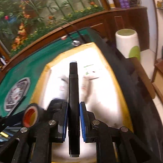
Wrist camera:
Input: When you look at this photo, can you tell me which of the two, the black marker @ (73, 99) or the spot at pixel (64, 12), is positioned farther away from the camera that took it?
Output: the spot at pixel (64, 12)
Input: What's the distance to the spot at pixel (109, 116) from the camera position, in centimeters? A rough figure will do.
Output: about 14 cm
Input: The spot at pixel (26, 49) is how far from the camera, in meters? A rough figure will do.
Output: about 1.17 m
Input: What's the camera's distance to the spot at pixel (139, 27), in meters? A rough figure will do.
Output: about 0.97 m
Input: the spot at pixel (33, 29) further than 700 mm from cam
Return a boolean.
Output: true
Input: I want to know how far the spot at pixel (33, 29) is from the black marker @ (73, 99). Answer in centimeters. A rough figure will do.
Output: about 144 cm
